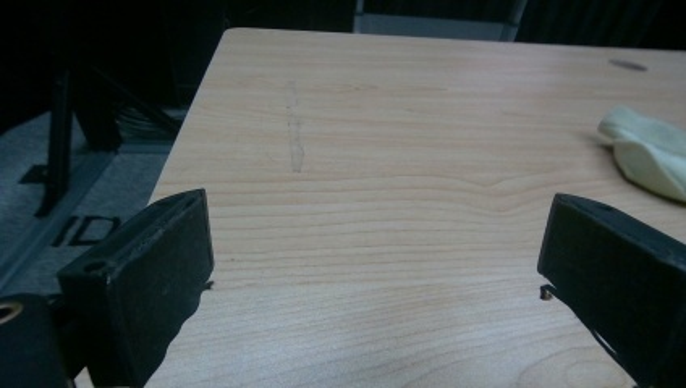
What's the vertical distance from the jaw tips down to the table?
The tips are 5.2 centimeters up.
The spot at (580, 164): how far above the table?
It's 0.0 centimeters up.
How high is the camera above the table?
The camera is at 12.7 centimeters.
